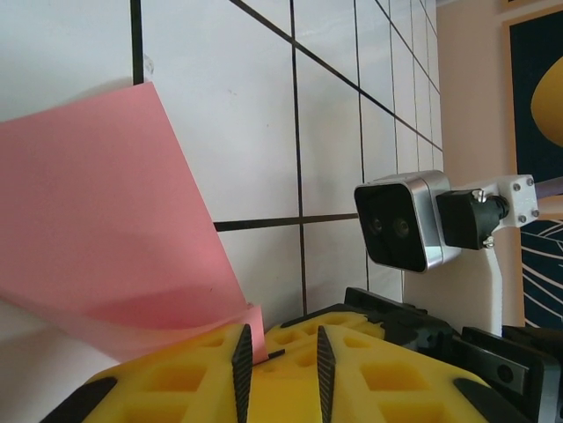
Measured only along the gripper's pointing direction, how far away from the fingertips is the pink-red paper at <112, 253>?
0.018 m
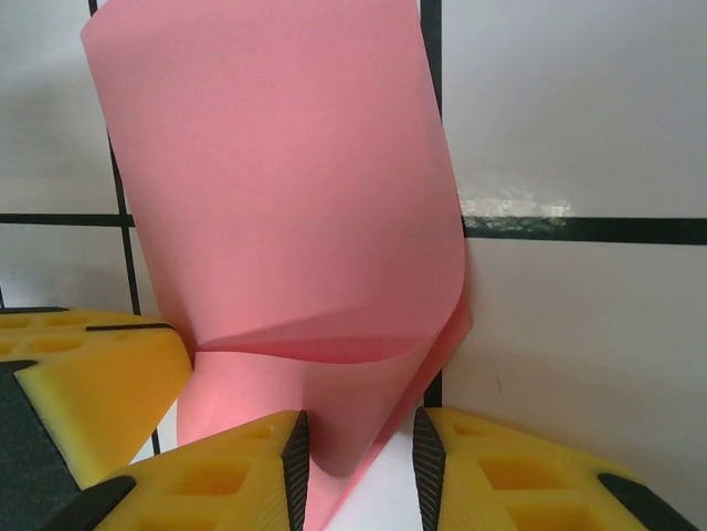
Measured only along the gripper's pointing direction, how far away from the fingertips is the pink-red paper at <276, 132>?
0.034 m
